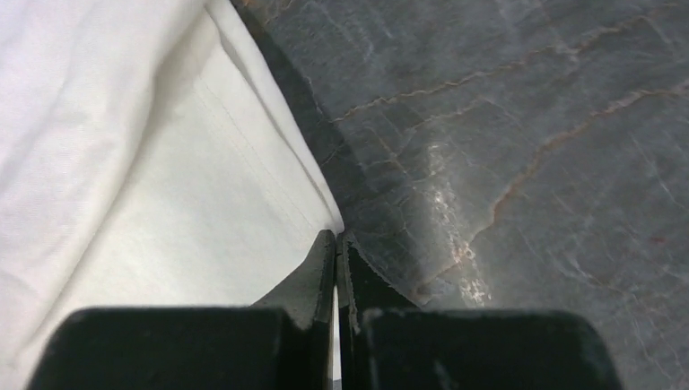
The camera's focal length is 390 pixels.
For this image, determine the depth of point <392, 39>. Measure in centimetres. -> About 15.0 cm.
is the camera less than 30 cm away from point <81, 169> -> Yes.
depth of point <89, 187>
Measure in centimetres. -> About 16.8 cm.
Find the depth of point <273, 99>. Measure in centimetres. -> About 15.6 cm.
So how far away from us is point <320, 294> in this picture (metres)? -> About 0.086 m.
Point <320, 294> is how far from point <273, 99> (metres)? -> About 0.096 m.
